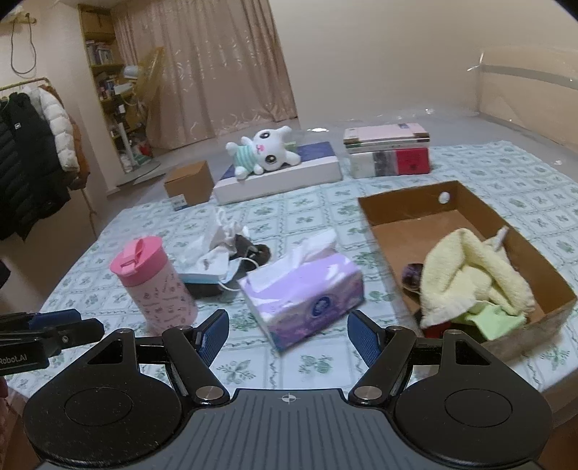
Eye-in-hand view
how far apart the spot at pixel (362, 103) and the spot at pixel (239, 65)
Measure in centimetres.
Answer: Roughly 118.8 cm.
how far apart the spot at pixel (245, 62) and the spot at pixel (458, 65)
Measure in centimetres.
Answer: Roughly 162.8 cm.
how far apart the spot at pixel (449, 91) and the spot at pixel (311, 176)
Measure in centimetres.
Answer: Roughly 135.5 cm.
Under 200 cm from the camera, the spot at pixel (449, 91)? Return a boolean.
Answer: True
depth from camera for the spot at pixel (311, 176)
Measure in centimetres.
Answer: Roughly 70.9 cm.
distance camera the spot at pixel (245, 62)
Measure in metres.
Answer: Roughly 1.838 m.
